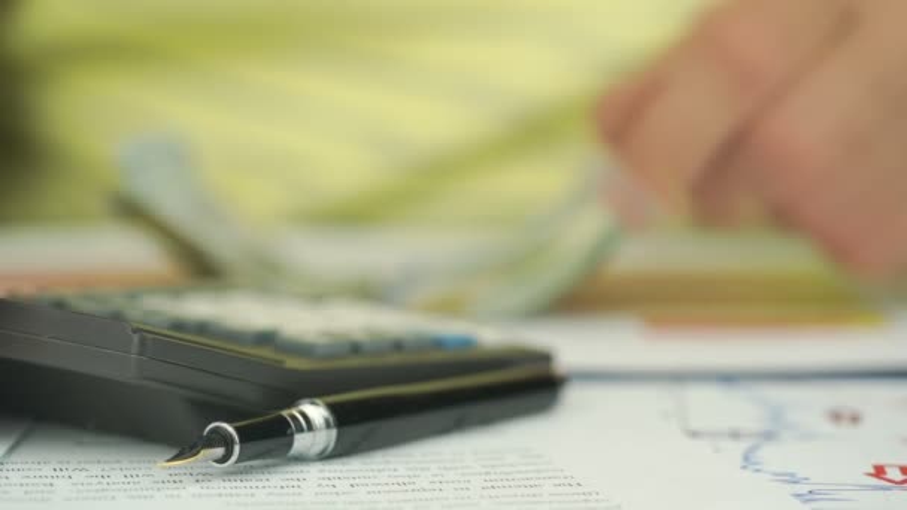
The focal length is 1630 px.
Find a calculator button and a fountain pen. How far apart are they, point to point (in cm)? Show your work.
Calculator button: pixel (314, 345), depth ≈ 45.2 cm
Fountain pen: pixel (376, 418), depth ≈ 43.8 cm
Difference in the image plane ≈ 2.6 cm
Depth difference = 45.2 - 43.8 = 1.4 cm
Straight-line distance = √(difference in the image plane² + depth difference²) = √(2.6² + 1.4²) = 3.0 cm
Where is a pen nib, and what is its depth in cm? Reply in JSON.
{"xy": [197, 452], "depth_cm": 39.6}
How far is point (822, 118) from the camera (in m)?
0.63
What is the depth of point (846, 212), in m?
0.65
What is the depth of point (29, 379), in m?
0.44
